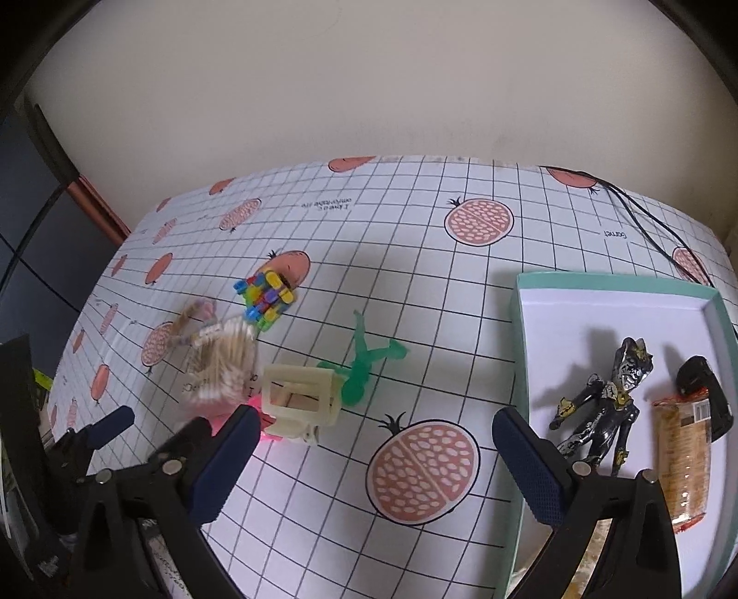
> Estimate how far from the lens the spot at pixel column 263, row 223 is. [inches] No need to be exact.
roughly 13 in
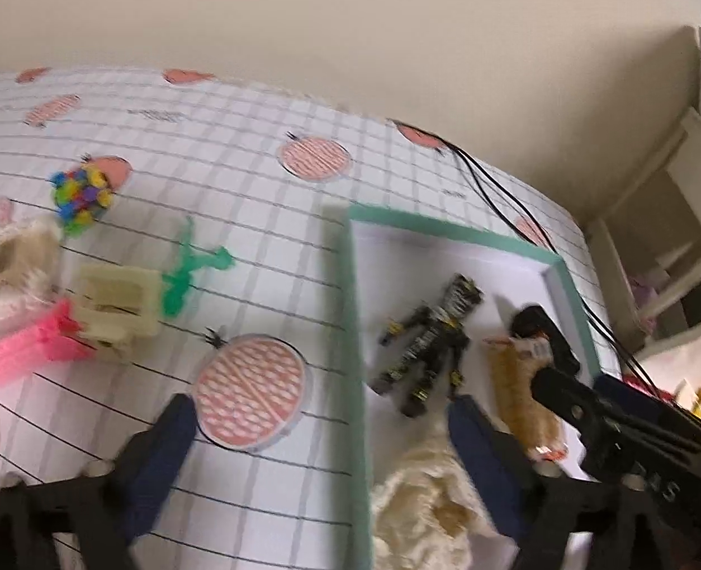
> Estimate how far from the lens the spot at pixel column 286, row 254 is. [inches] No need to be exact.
roughly 9 in
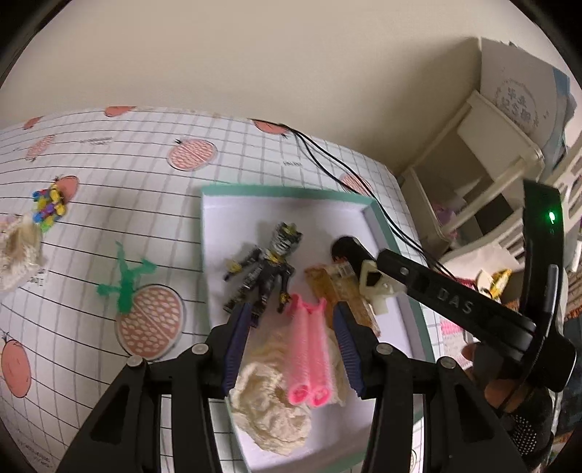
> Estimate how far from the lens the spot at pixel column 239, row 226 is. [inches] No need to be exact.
roughly 9 in
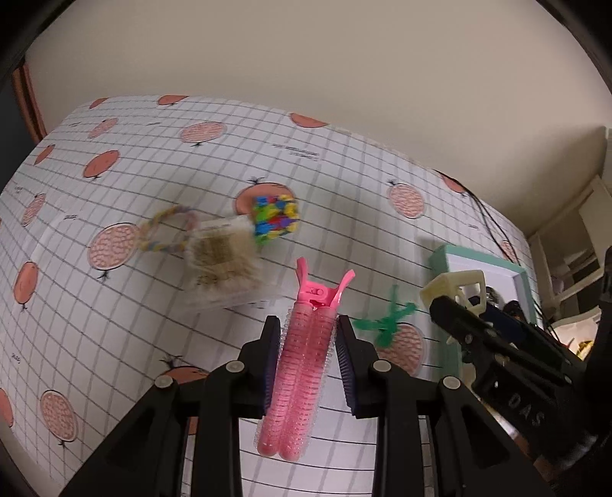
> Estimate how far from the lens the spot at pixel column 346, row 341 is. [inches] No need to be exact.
roughly 4 in
